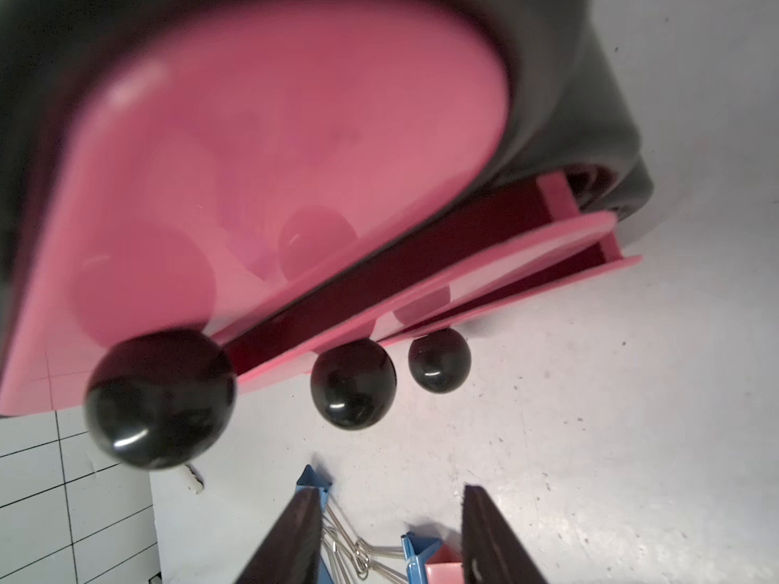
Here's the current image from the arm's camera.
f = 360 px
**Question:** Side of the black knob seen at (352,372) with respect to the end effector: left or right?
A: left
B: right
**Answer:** A

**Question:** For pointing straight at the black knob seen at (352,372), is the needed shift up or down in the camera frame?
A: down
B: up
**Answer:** B

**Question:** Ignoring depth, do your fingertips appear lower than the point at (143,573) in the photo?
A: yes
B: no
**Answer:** B

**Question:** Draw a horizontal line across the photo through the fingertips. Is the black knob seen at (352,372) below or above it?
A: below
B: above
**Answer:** B

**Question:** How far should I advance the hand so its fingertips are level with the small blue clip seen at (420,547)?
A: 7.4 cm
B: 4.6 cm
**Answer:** A

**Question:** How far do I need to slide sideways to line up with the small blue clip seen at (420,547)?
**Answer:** 1.7 cm to the right.

